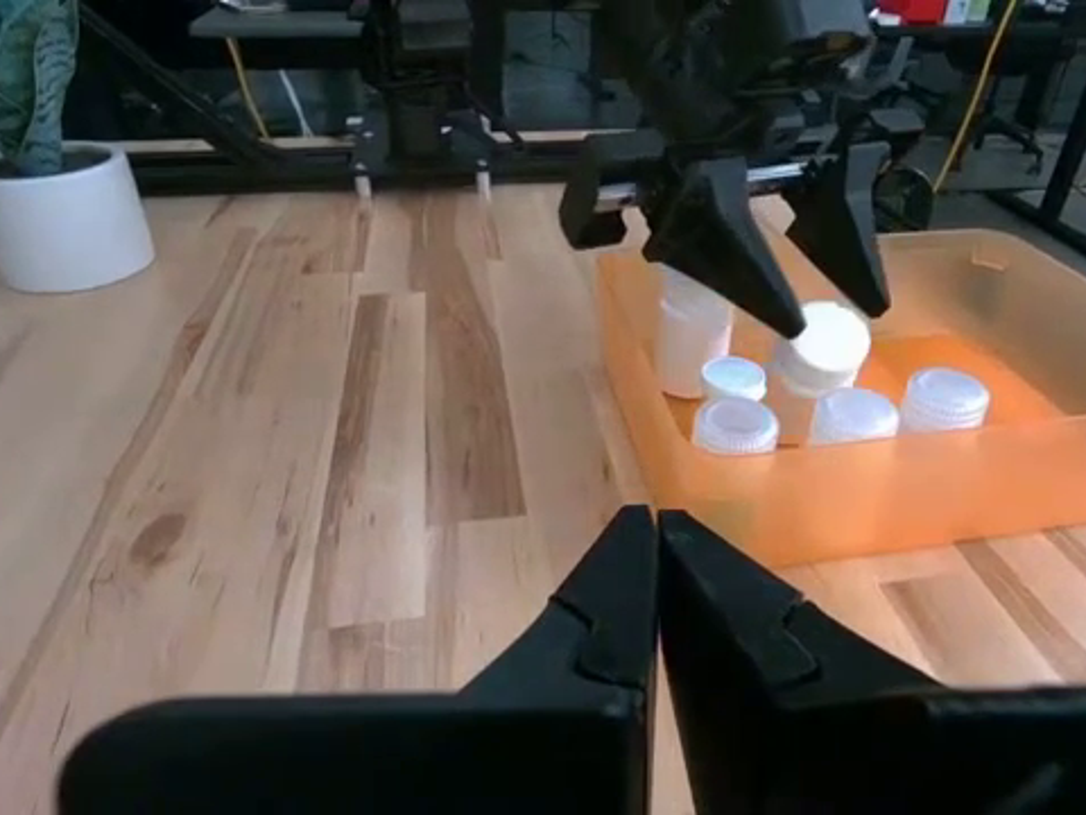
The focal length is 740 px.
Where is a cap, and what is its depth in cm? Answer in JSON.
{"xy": [734, 429], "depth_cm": 27.4}
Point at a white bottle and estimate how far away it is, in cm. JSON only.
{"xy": [820, 358], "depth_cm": 28.9}
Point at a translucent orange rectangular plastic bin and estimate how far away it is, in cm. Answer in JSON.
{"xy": [971, 293], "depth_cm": 45.0}
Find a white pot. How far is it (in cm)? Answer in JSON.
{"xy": [62, 222], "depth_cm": 46.3}
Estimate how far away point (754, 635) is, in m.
0.067
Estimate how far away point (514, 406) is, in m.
0.394
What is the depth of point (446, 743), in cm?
3.5
